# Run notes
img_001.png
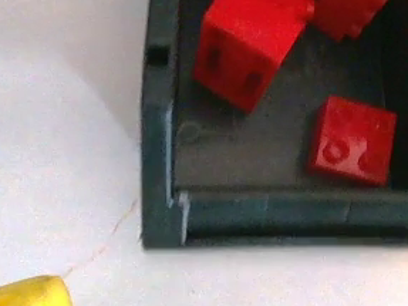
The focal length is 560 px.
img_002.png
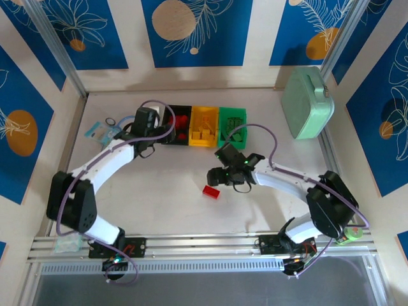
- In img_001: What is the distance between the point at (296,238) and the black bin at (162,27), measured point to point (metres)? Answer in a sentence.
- distance from the point at (296,238) to the black bin at (162,27) is roughly 0.093 m
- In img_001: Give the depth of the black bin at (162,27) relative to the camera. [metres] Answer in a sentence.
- Seen from the camera, the black bin at (162,27) lies at a depth of 0.176 m.
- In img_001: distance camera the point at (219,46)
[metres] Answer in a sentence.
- The distance from the camera to the point at (219,46) comes out to 0.205 m.
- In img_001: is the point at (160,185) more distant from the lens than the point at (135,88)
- nope
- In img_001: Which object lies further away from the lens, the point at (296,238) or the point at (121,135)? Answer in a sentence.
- Of the point at (296,238) and the point at (121,135), the camera is farther from the point at (121,135).
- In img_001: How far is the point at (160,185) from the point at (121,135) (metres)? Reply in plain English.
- Straight-line distance, the point at (160,185) to the point at (121,135): 0.064 m.
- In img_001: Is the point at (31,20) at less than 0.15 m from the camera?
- nope
